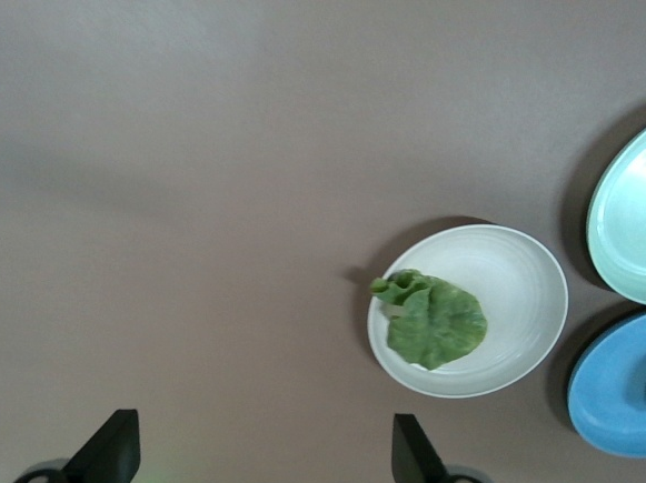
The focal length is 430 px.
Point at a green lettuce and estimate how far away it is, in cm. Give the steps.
Position in the image: (437, 321)
Edge pixels: (389, 329), (477, 300)
Apparent size = sqrt((477 - 389)**2 + (329 - 300)**2) = 93 px
True size ~ 9.5 cm
Depth = focal length * true size / apparent size = 430 * 9.5 / 93 = 43.9 cm
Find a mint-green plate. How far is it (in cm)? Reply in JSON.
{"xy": [617, 210], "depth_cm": 40.3}
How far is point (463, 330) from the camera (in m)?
0.455
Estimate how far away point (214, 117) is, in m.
0.391
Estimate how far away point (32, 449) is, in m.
0.552
